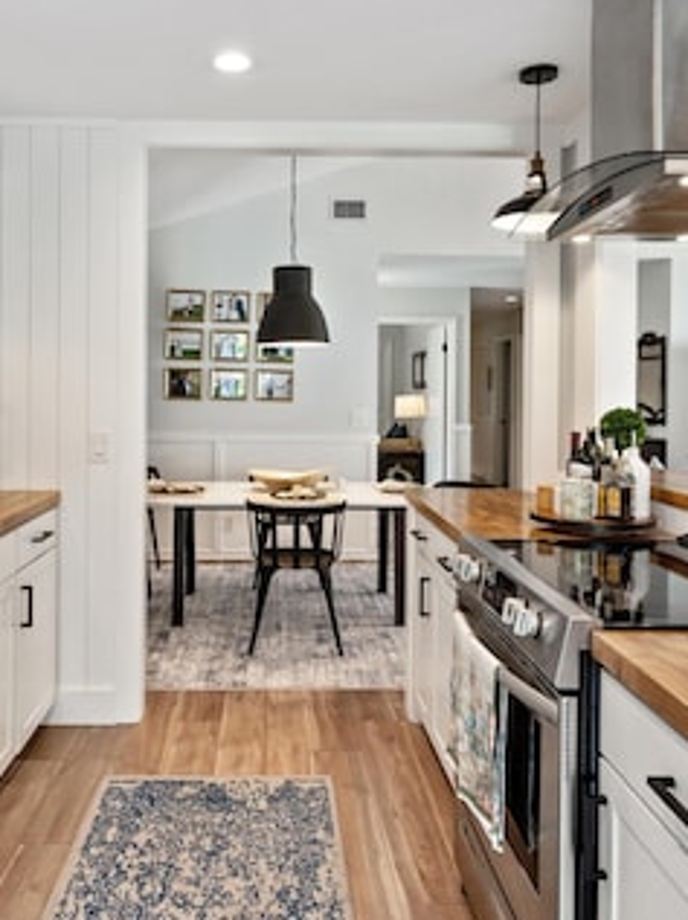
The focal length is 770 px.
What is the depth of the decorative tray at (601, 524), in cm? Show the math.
Edges: (530, 521), (658, 528)
Physical size ≈ 39.3 cm
Size in pixels = √((658 − 530)² + (528 − 521)²) = 128 px
Distance = focal length × physical size / size in pixels = 770 × 39.3 / 128 = 236.4 cm
